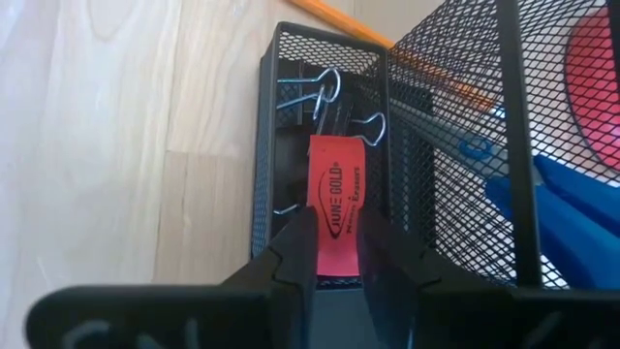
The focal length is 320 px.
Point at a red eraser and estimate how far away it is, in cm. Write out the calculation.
Location: (336, 203)
Edge pixels: (307, 205), (361, 207)
Apparent size = √((361 - 307)² + (207 - 205)²) = 54 px
Physical size ≈ 1.9 cm
Distance = focal length × physical size / apparent size = 320 × 1.9 / 54 = 11.3 cm
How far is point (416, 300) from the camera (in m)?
0.062
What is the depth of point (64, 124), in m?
0.126
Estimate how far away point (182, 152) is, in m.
0.141
